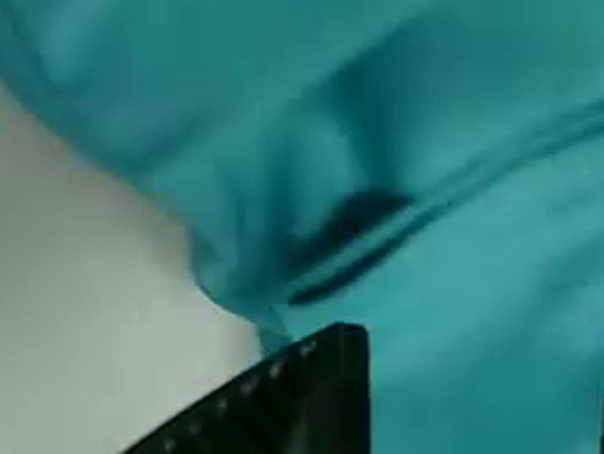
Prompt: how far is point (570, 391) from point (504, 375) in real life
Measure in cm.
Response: 1.3

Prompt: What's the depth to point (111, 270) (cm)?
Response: 19.8

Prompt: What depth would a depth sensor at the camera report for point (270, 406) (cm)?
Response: 11.8

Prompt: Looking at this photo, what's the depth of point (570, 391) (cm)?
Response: 19.1

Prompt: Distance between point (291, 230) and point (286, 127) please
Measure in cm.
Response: 1.8

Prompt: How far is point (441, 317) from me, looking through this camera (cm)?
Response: 18.8

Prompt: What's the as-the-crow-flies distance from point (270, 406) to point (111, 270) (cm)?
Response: 8.6

